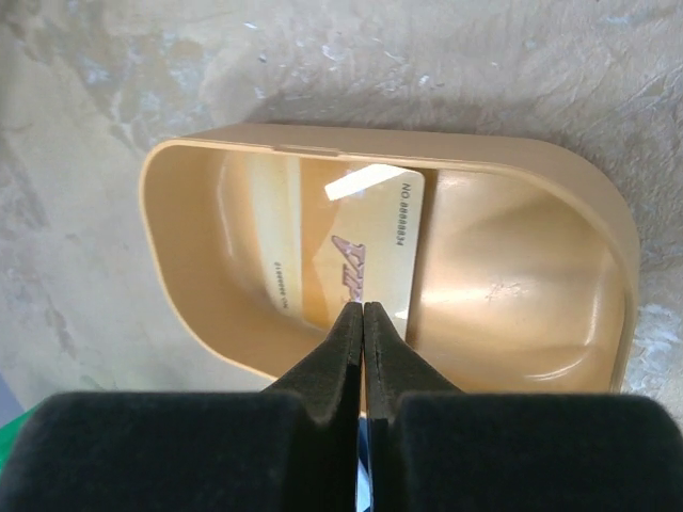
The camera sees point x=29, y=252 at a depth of 41.1 cm.
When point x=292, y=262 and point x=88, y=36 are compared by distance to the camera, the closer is point x=292, y=262.
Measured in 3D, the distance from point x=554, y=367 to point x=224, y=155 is 16.3 cm.
